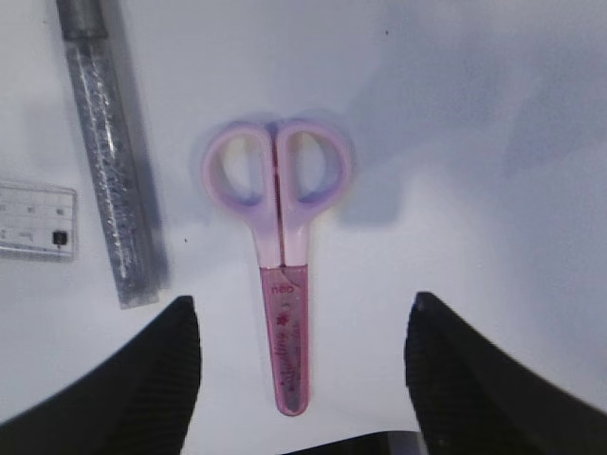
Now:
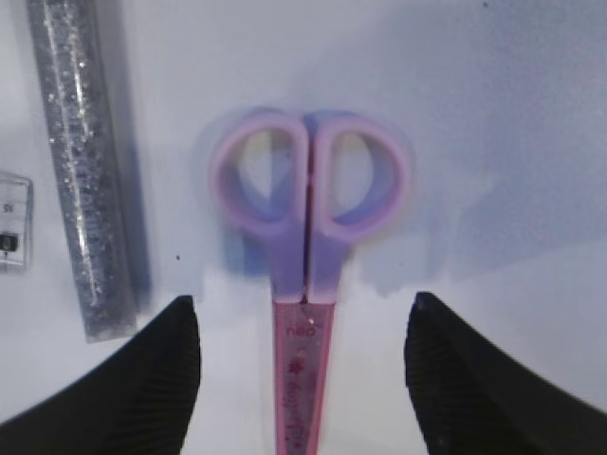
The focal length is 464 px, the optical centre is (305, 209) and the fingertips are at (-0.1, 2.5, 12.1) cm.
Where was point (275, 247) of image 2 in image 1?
[255, 225]
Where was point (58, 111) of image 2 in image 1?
[92, 135]
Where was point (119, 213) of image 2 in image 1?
[139, 206]
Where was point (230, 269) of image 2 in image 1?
[225, 246]
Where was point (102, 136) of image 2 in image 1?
[124, 150]
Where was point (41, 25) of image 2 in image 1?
[78, 78]
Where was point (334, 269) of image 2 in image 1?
[302, 238]
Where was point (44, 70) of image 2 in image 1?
[81, 108]
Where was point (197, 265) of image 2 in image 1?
[201, 245]
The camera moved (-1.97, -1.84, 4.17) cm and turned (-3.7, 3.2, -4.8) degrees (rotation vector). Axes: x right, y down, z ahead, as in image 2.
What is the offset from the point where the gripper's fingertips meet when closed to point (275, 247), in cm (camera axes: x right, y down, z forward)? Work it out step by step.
Match in image 1: (255, 225)
Lens distortion: small
Without the rotation = (255, 225) rotated by (3.7, -3.2, 4.8) degrees = (229, 190)
Disparity in y = 190 - 247 = -57 px
Pixels from centre = 190 - 209 = -19 px
Depth = (focal length * move down - pixels from centre * move ahead) / disparity = (464 * (-1.84) - (-19) * 4.17) / (-57) = (-853.76 - (-79.23)) / (-57) = -774.53 / (-57) = 13.6 cm
Right of the camera = (x - centre x) * depth / focal length = (275 - 305) * 13.6 / 464 = -0.9 cm
Down from the camera = (y - centre y) * depth / focal length = (247 - 209) * 13.6 / 464 = 1.1 cm
Offset = (right, down, depth) - fingertips = (-0.9, 1.1, 13.6) - (-0.1, 2.5, 12.1) = (-0.8, -1.4, 1.5) cm
Between the fingers? no
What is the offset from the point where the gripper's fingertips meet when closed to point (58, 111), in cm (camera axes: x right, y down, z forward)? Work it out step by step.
Match in image 1: (92, 135)
Lens distortion: small
Without the rotation = (92, 135) rotated by (3.7, -3.2, 4.8) degrees = (65, 82)
Disparity in y = 82 - 111 = -29 px
Pixels from centre = 82 - 209 = -127 px
Depth = (focal length * move down - pixels from centre * move ahead) / disparity = (464 * (-1.84) - (-127) * 4.17) / (-29) = (-853.76 - (-529.59)) / (-29) = -324.17 / (-29) = 11.2 cm
Right of the camera = (x - centre x) * depth / focal length = (58 - 305) * 11.2 / 464 = -6.0 cm
Down from the camera = (y - centre y) * depth / focal length = (111 - 209) * 11.2 / 464 = -2.4 cm
Offset = (right, down, depth) - fingertips = (-6.0, -2.4, 11.2) - (-0.1, 2.5, 12.1) = (-5.9, -4.9, -0.9) cm
Between the fingers? no
